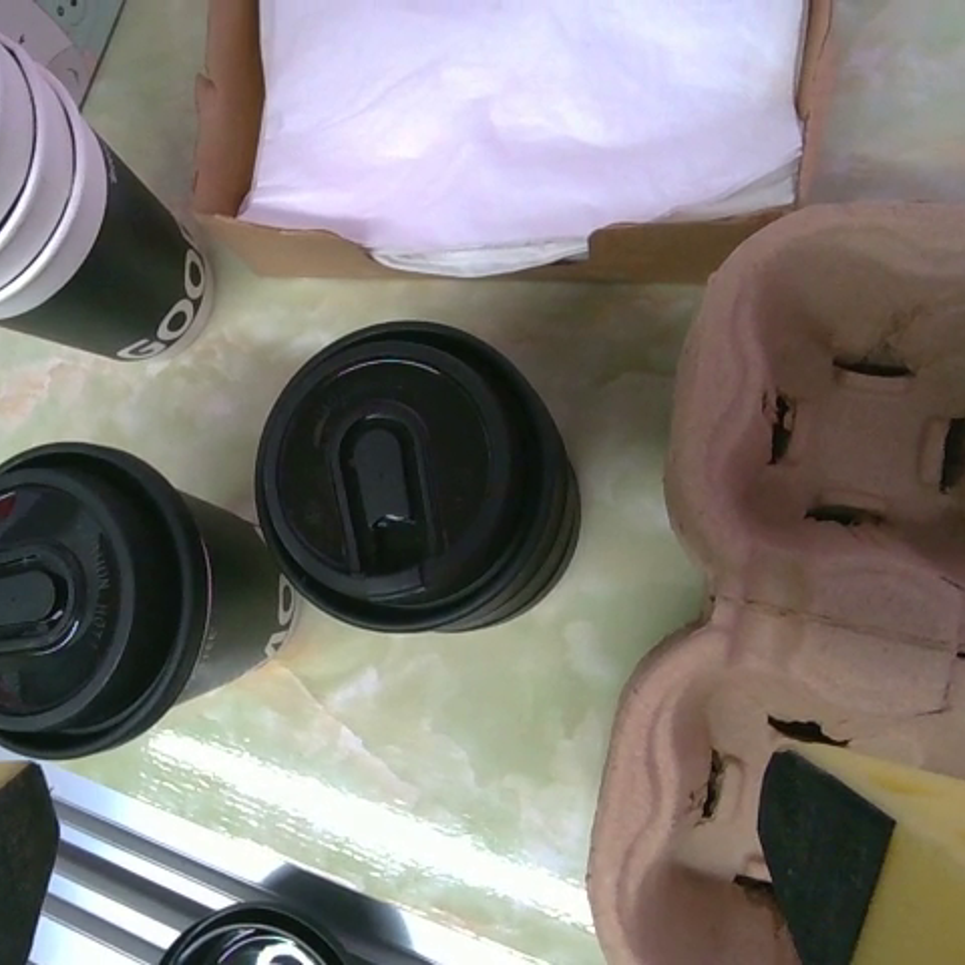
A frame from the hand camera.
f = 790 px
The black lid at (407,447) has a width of 8.0 centimeters.
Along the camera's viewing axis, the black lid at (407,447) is 21.0 centimeters out.
